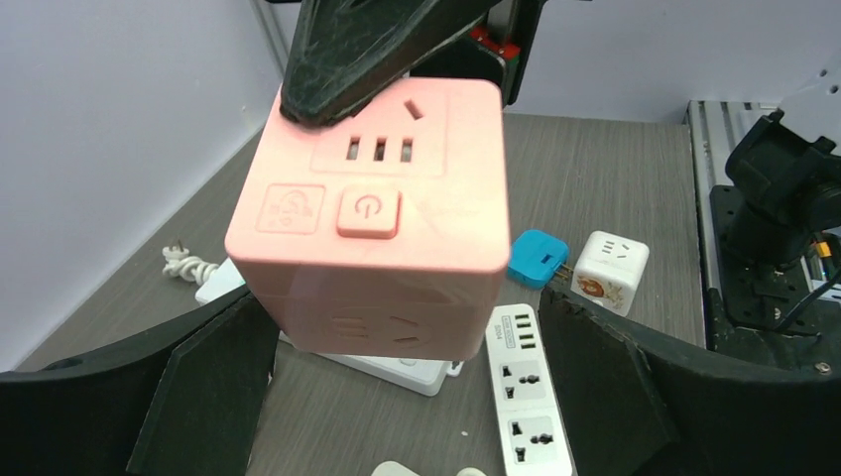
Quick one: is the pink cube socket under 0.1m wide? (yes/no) yes
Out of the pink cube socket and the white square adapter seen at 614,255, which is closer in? the pink cube socket
